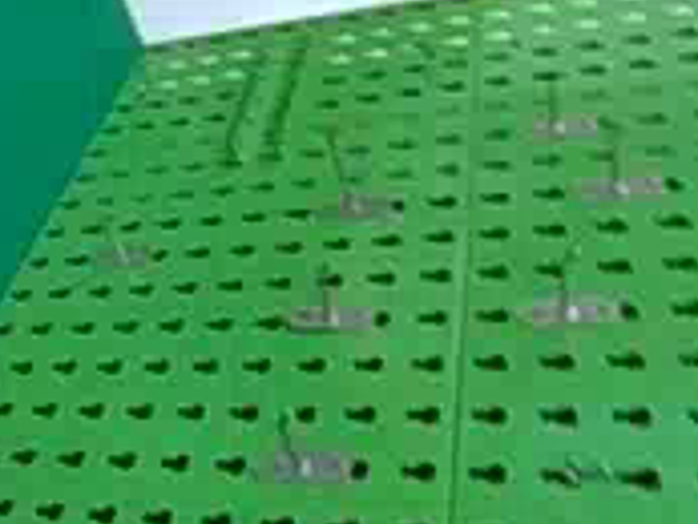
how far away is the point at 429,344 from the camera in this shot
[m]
0.755 m.
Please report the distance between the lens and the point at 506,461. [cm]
66.4 cm.
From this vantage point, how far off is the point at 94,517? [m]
0.708 m.
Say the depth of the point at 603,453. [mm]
652 mm.
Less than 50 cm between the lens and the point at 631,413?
Nope.
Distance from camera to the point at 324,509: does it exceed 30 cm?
Yep.
